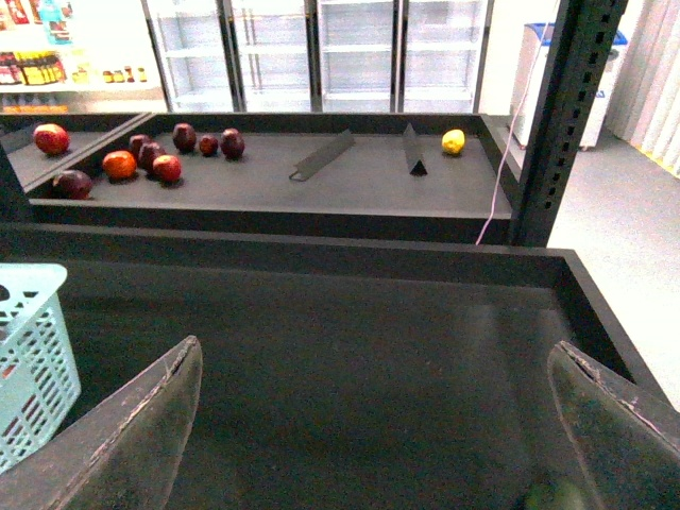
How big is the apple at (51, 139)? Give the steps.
Actual size: about 10.2 cm
Opposite edges: (51, 123), (51, 155)
Size in the image = 155 - 123 = 32 px
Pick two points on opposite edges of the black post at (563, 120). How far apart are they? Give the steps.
Actual size: about 7.5 cm
Opposite edges: (535, 111), (584, 127)
Size in the image = sqrt((584 - 535)^2 + (127 - 111)^2) = 52 px
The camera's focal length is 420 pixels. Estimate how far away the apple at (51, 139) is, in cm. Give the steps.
Depth = focal length * actual size / size in the image = 420 * 10.2 / 32 = 133.9 cm
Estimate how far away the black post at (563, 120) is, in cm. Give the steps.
Depth = focal length * actual size / size in the image = 420 * 7.5 / 52 = 60.6 cm
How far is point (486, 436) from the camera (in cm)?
52.0
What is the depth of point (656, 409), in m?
0.07
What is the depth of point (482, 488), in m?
0.47
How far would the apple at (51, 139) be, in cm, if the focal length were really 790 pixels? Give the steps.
Depth = focal length * actual size / size in the image = 790 * 10.2 / 32 = 251.8 cm
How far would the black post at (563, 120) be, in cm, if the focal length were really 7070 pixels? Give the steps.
Depth = focal length * actual size / size in the image = 7070 * 7.5 / 52 = 1019.7 cm
